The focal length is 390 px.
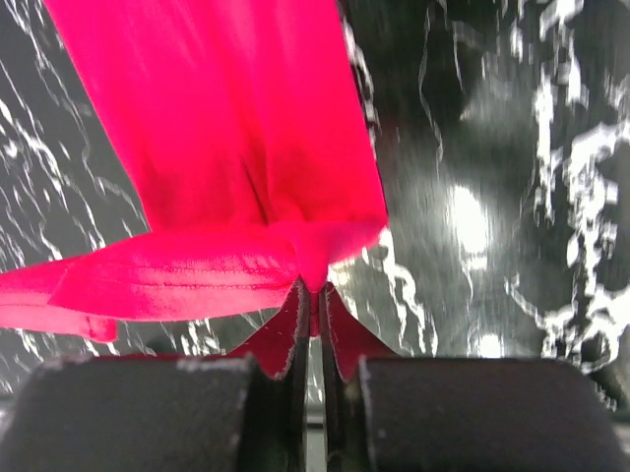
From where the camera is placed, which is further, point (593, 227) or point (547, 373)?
point (593, 227)

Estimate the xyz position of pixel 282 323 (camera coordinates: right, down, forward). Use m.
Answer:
(-0.010, 0.022, 0.102)

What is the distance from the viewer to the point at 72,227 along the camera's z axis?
14.54 inches

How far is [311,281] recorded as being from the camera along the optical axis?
0.461 feet

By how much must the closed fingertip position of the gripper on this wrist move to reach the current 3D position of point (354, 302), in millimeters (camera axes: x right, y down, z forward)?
(31, 31, 166)

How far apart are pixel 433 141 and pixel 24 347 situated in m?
0.555

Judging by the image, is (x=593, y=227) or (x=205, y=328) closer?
(x=593, y=227)

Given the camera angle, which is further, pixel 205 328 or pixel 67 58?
pixel 205 328

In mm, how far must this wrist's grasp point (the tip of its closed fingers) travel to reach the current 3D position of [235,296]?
34

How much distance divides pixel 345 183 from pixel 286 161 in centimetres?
4.3

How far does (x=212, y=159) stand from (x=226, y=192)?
2.6 centimetres

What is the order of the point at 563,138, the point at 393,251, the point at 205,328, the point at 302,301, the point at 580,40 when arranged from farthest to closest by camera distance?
the point at 205,328
the point at 393,251
the point at 563,138
the point at 580,40
the point at 302,301

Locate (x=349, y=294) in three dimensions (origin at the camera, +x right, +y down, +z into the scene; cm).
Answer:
(2.5, 4.4, 31.3)

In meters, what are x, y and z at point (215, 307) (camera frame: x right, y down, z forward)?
(-0.044, 0.028, 0.163)

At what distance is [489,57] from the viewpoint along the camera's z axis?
0.215 metres

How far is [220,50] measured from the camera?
0.248m

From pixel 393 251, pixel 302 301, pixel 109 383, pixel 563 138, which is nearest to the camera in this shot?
pixel 109 383

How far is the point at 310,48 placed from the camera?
0.234 meters

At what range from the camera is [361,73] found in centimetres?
23.8

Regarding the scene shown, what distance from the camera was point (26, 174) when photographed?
1.168ft

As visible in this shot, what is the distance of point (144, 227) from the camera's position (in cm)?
34.4

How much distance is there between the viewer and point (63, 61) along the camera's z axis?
0.292 metres

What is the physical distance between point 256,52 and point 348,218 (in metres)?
0.123

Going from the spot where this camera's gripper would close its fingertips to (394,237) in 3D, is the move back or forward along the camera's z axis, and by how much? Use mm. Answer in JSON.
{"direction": "forward", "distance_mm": 131}

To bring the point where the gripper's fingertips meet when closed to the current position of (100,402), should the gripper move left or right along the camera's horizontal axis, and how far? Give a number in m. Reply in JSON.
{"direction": "left", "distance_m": 0.017}

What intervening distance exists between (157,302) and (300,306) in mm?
79

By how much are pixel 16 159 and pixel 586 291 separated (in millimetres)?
482
